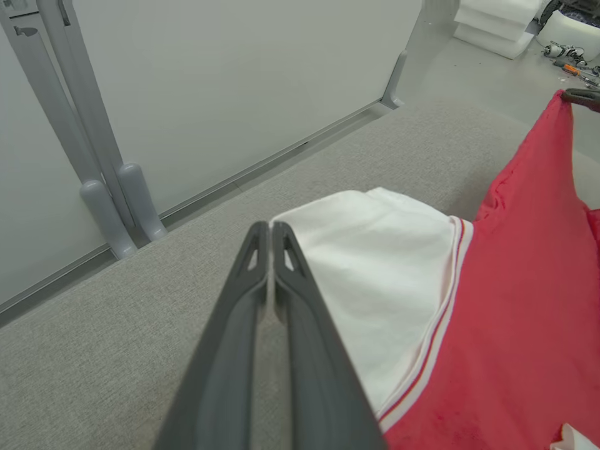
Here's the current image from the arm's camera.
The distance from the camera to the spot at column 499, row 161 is 45.2 cm.
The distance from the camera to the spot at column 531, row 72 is 168.4 cm.
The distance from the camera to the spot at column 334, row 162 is 40.3 cm.
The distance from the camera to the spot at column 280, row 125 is 76.6 cm.
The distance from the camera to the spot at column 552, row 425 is 23.4 cm.
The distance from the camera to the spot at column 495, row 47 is 174.1 cm.
